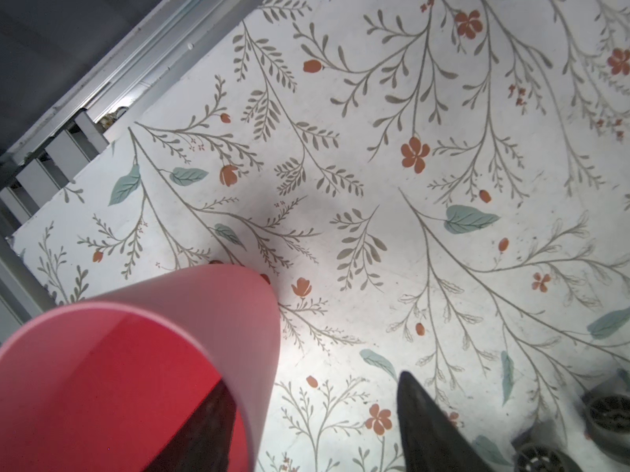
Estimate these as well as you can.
Compute the depth of the surface at (565, 341) in camera coordinates. -> About 16.9 cm.
Is the surface at (151, 260) out past 30 cm from the camera? Yes or no? -> No.
What margin of depth does the surface at (94, 79) have over the surface at (276, 128)? -> About 3.9 cm.
